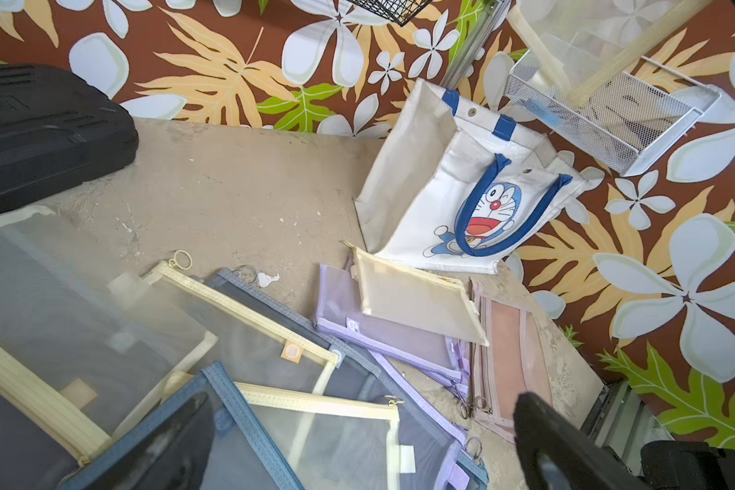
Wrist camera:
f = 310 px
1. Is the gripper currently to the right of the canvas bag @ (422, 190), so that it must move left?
Nope
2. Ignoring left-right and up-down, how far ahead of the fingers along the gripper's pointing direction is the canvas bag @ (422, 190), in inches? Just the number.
13.7
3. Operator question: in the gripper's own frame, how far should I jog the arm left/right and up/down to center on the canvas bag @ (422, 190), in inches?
right by 3.2, then down by 1.9
